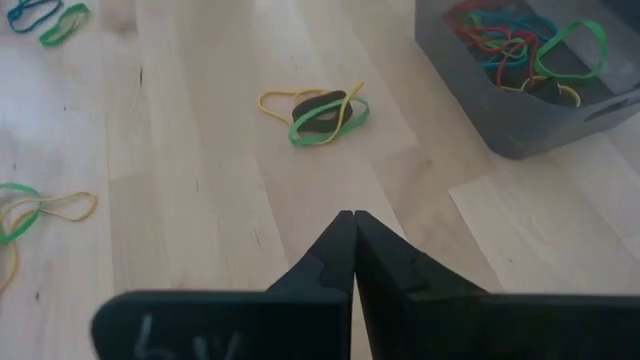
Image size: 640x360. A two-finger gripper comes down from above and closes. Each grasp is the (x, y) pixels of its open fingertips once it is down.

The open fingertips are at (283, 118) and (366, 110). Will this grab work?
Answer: Yes

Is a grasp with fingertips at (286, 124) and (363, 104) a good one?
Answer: Yes

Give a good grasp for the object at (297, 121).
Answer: [[278, 140], [361, 98]]

